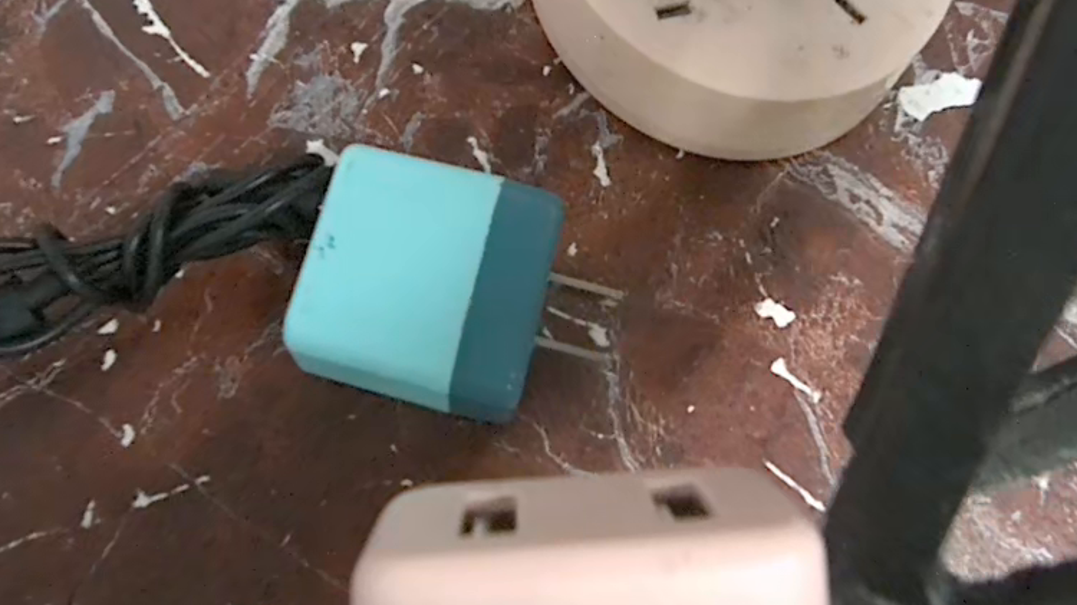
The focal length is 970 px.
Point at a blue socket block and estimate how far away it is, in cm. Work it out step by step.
Location: (422, 283)
Endpoints: (309, 248), (541, 315)
Apparent span = √((541 - 309)² + (315 - 248)²) = 241 px
Real span ≈ 4.4 cm
Distance from the camera = focal length · real span / apparent span = 970 · 4.4 / 241 = 17.7 cm
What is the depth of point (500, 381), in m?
0.176
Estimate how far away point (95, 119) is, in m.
0.206
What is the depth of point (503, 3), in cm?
23.3
